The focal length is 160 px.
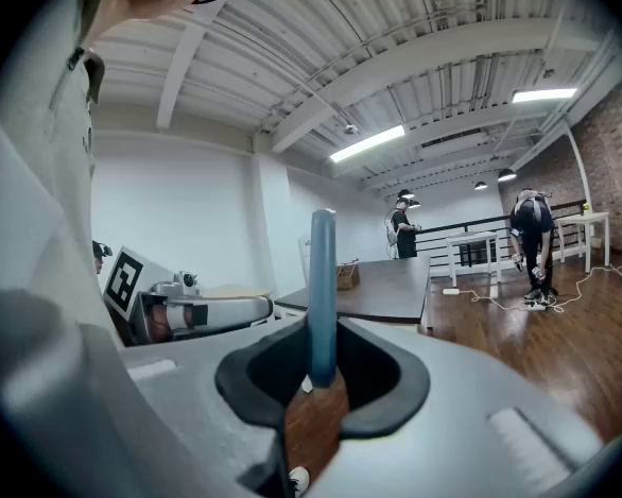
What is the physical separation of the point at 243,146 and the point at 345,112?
1616mm

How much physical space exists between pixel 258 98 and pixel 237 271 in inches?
89.21

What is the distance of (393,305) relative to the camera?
58.2 cm

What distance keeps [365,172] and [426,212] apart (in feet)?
8.83

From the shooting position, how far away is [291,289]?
7.713 feet

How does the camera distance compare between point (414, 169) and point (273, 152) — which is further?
point (414, 169)

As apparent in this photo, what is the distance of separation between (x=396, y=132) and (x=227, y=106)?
89.17 inches

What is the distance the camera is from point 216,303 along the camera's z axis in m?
0.14

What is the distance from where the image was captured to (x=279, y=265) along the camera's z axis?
7.383 feet

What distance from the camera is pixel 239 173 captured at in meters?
2.13

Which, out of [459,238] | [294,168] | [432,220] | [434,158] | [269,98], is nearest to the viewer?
[269,98]

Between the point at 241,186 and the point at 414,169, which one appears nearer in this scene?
the point at 241,186

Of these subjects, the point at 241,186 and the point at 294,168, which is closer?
the point at 241,186

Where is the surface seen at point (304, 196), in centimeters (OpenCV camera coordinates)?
(-14.3, -102.0, 305.4)

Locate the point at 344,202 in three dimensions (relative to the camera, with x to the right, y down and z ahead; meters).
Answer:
(0.886, -1.248, 4.098)

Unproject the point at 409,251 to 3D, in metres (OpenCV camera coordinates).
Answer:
(1.517, 0.047, 2.225)

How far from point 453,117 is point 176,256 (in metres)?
4.79

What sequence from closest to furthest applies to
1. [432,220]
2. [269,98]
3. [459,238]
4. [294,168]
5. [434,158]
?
1. [269,98]
2. [459,238]
3. [294,168]
4. [434,158]
5. [432,220]

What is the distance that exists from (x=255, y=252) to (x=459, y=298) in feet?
9.64

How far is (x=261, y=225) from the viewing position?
7.316 ft

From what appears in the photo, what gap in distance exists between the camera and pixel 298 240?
9.331 ft

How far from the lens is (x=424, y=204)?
4794 mm

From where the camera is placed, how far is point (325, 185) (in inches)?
140.68
